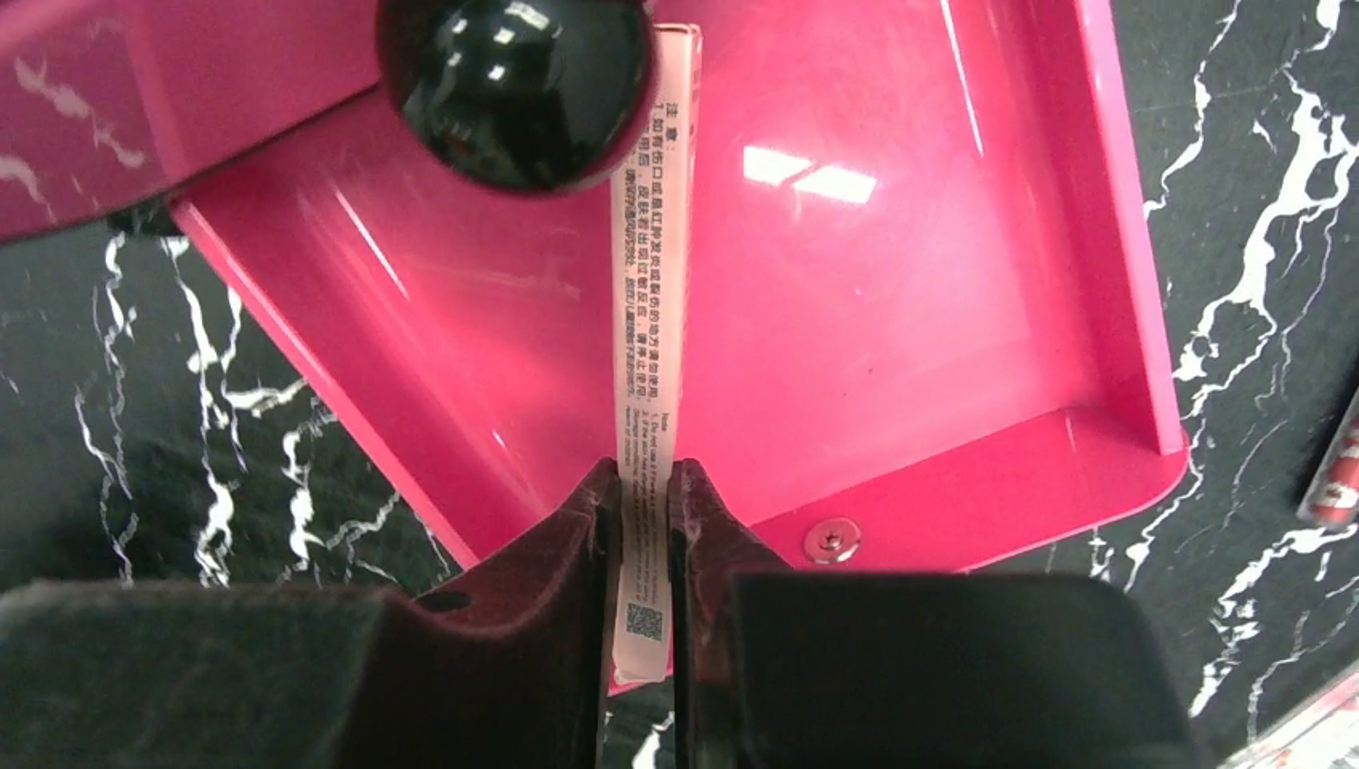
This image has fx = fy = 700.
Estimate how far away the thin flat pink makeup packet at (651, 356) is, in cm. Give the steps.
Real size ≈ 1.2 cm
Edge pixels: (613, 355), (682, 358)
Apparent size = √((682 − 613)² + (358 − 355)²) = 69 px
Depth = focal length × real size / apparent size = 700 × 1.2 / 69 = 12.2 cm
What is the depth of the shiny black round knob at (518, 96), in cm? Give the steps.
Real size ≈ 2.6 cm
Edge pixels: (393, 96), (643, 96)
Apparent size = 643 − 393 = 250 px
Depth = focal length × real size / apparent size = 700 × 2.6 / 250 = 7.3 cm
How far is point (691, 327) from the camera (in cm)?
17.8
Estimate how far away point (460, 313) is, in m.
0.174
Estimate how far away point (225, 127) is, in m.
0.102
